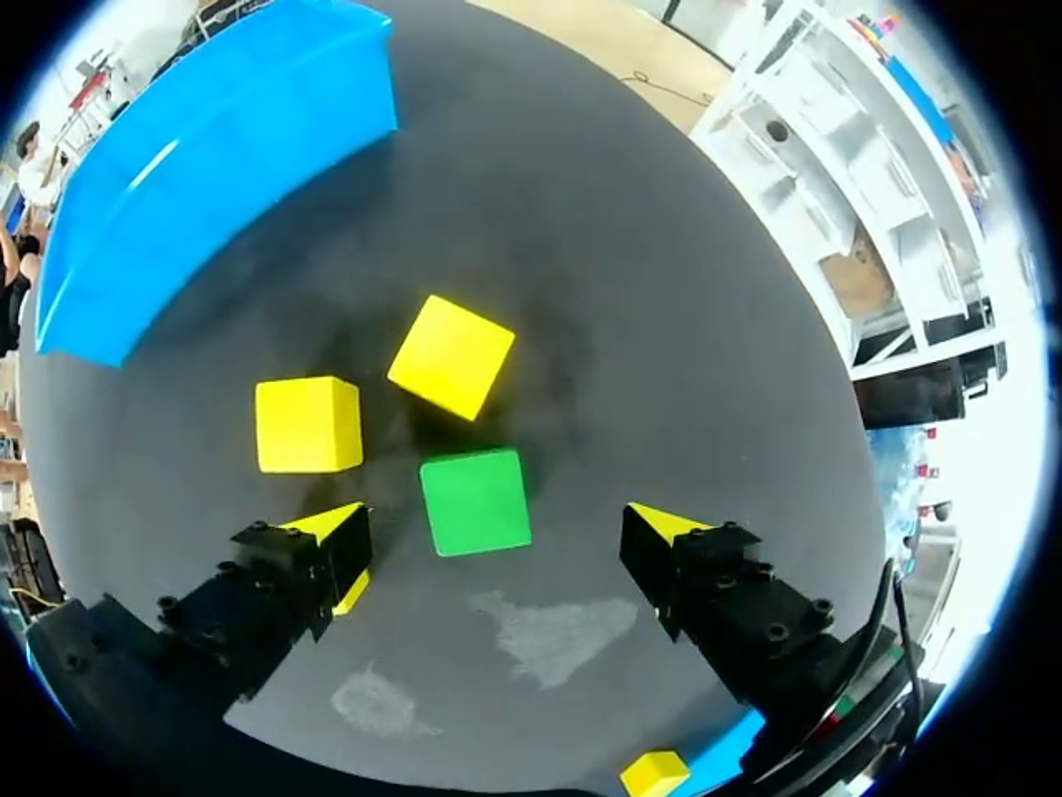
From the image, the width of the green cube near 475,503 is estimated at 2.9 centimetres.
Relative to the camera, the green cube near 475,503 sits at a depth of 9.7 centimetres.
